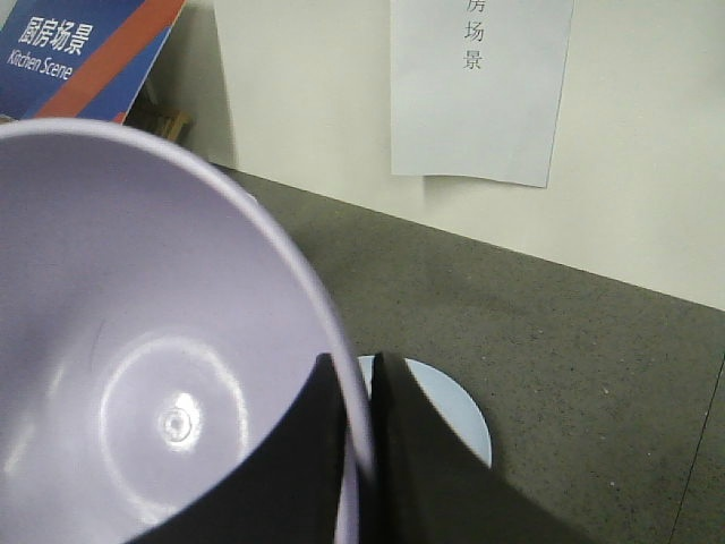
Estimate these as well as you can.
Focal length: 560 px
[request] distance camera the spot at <259, 214>
In centimetres, please.
[reply] I'd estimate 11.0cm.
[request] Assess if the spot at <416, 311> is at a larger distance from the camera than the spot at <43, 82>. (Y/N)
[reply] N
[request] Looking at this photo, what's the depth of the spot at <444, 153>? In centimetres, please.
[reply] Approximately 75.0cm.
[request] How far is the spot at <259, 246> from me, looking through this camera? In centimetres, please.
[reply] Depth: 14.3cm.
